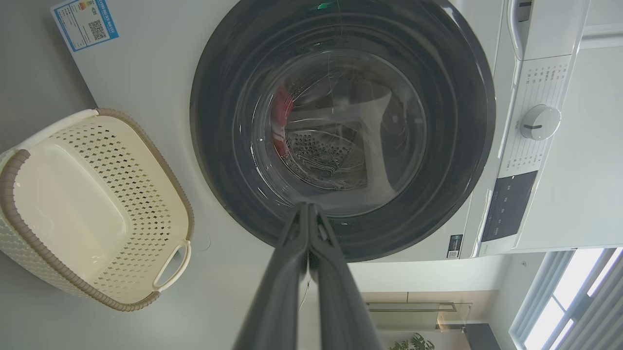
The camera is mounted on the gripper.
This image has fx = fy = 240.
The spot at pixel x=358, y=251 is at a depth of 420 millimetres.
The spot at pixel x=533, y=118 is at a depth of 315 millimetres.
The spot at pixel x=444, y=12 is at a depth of 278 millimetres.
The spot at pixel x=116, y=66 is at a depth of 350 millimetres.
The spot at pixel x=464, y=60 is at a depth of 299 millimetres.
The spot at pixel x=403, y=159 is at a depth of 403 millimetres.
